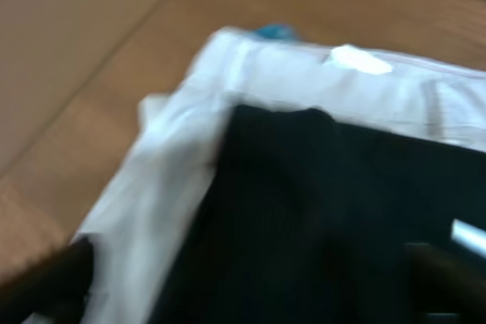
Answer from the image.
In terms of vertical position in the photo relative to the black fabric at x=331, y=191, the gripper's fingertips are further down.
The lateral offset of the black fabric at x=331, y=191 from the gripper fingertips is 3.4 cm right.
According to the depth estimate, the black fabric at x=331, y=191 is 15.2 cm from the camera.
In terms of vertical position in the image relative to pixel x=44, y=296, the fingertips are further up.
